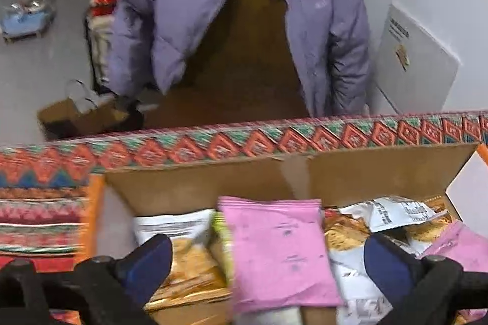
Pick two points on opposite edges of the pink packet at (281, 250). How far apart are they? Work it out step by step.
Physical size ≈ 6.3 cm
Endpoints: (232, 258), (324, 244)
Size in pixels = √((324 - 232)² + (258 - 244)²) = 93 px
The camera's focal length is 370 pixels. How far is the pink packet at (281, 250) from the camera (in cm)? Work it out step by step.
Depth = focal length · physical size / size in pixels = 370 · 6.3 / 93 = 25.1 cm
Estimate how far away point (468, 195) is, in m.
0.316
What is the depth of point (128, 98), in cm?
108.3
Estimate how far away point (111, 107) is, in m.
1.084
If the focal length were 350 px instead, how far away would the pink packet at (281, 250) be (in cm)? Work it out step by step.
Depth = focal length · physical size / size in pixels = 350 · 6.3 / 93 = 23.7 cm
